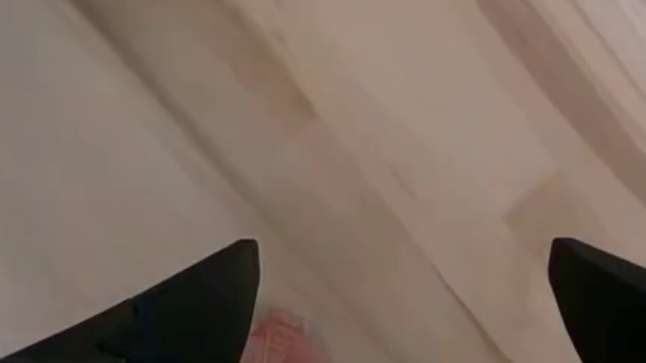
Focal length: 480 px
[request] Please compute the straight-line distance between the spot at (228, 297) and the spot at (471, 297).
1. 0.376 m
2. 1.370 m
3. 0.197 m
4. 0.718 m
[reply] 3
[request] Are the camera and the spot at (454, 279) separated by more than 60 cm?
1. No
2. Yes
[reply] 1
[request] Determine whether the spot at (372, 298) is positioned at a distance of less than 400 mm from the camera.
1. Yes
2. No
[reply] 1
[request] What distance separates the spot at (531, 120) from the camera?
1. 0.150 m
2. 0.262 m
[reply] 2
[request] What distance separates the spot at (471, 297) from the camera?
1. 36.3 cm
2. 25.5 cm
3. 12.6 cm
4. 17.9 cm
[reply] 2
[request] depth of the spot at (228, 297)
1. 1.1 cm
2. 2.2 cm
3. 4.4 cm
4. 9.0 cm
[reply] 4
